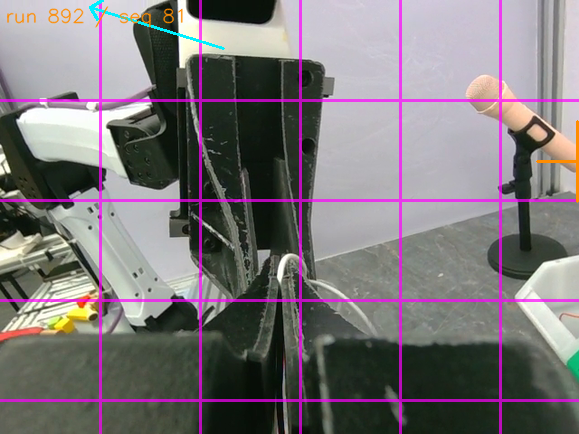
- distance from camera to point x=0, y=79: 70.9 cm
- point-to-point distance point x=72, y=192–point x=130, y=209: 37.7 cm
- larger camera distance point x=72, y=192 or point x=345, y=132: point x=345, y=132
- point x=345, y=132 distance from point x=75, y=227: 52.5 cm
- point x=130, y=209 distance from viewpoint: 84.3 cm
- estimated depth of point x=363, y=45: 72.3 cm
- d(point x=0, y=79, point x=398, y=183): 80.3 cm
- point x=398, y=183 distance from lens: 84.7 cm
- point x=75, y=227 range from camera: 47.8 cm
